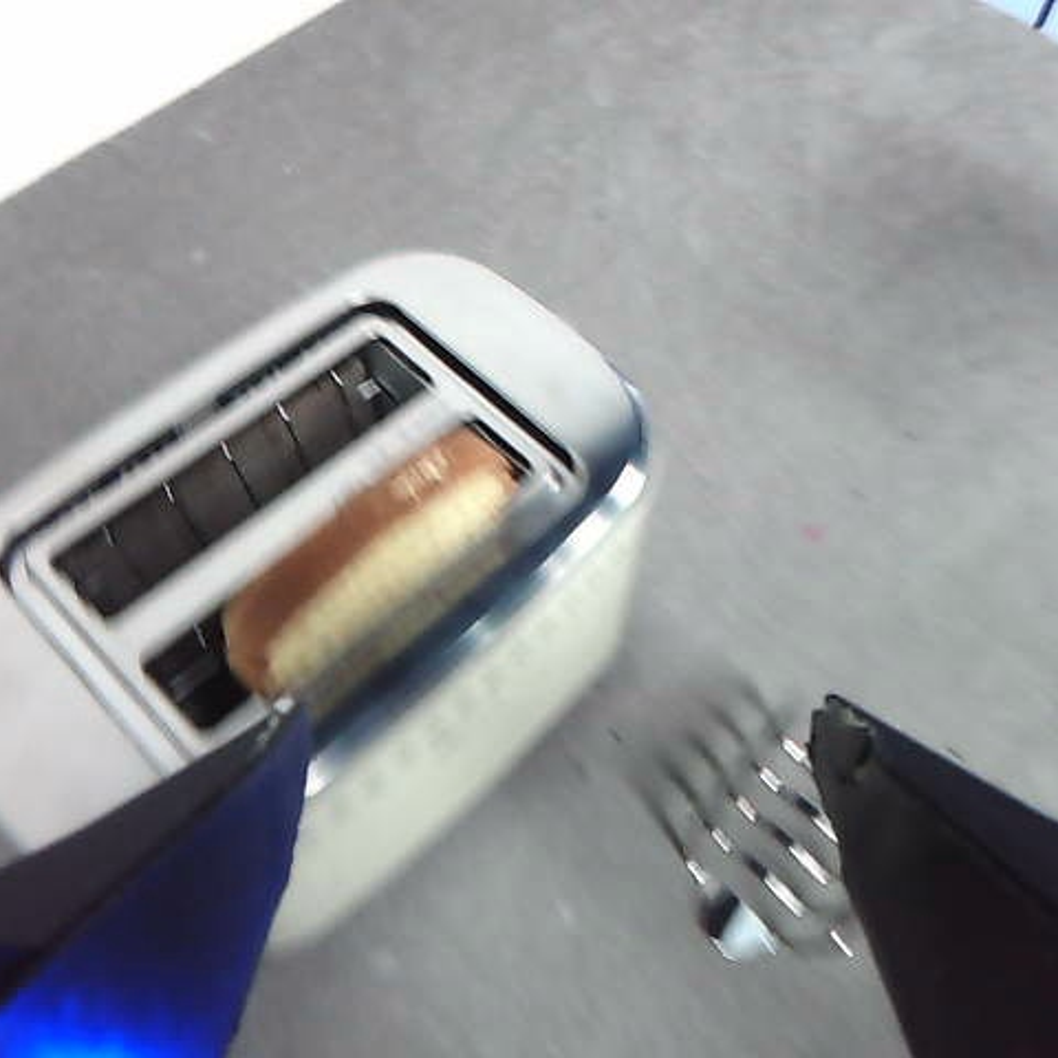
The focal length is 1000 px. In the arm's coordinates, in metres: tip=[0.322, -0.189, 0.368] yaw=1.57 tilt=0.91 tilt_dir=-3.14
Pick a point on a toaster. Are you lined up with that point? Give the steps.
Toaster: pixel (505, 640)
Spot straight below the gripper: (576, 1023)
Gap right in the image ≈ -0.021 m
Gap up in the image ≈ 0.100 m
Image right, in the arm's axes = (cos(yaw), sin(yaw)) = (cos(1.57), sin(1.57)) = (0.001, 1.000)
Image up, in the arm's axes = (-sin(yaw), cos(yaw)) = (-1.000, 0.001)
Move = gap right × image right + gap up × image up = -0.021 × (0.001, 1.000) + 0.100 × (-1.000, 0.001) = (-0.100, -0.021) m
New position = tip + move = (0.322, -0.189) + (-0.100, -0.021) = (0.222, -0.210) m
Length of the move = √((-0.100)² + (-0.021)²) = 0.102 m
Lined up (within 0.02 m)? 0.102 ≥ 0.02, so no
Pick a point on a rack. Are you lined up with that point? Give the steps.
Rack: pixel (757, 838)
Spot straight below the gripper: (576, 1023)
Gap right in the image ≈ 0.086 m
Gap up in the image ≈ 0.077 m
Image right, in the arm's axes = (cos(yaw), sin(yaw)) = (cos(1.57), sin(1.57)) = (0.001, 1.000)
Image up, in the arm's axes = (-sin(yaw), cos(yaw)) = (-1.000, 0.001)
Move = gap right × image right + gap up × image up = 0.086 × (0.001, 1.000) + 0.077 × (-1.000, 0.001) = (-0.077, 0.086) m
New position = tip + move = (0.322, -0.189) + (-0.077, 0.086) = (0.245, -0.103) m
Length of the move = √((-0.077)² + 0.086²) = 0.115 m
Lined up (within 0.02 m)? 0.115 ≥ 0.02, so no
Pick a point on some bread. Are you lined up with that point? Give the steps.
Bread: pixel (373, 578)
Spot straight below the gripper: (576, 1023)
Gap right in the image ≈ -0.059 m
Gap up in the image ≈ 0.102 m
Image right, in the arm's axes = (cos(yaw), sin(yaw)) = (cos(1.57), sin(1.57)) = (0.001, 1.000)
Image up, in the arm's axes = (-sin(yaw), cos(yaw)) = (-1.000, 0.001)
Move = gap right × image right + gap up × image up = -0.059 × (0.001, 1.000) + 0.102 × (-1.000, 0.001) = (-0.102, -0.059) m
New position = tip + move = (0.322, -0.189) + (-0.102, -0.059) = (0.220, -0.248) m
Length of the move = √((-0.102)² + (-0.059)²) = 0.118 m
Lined up (within 0.02 m)? 0.118 ≥ 0.02, so no
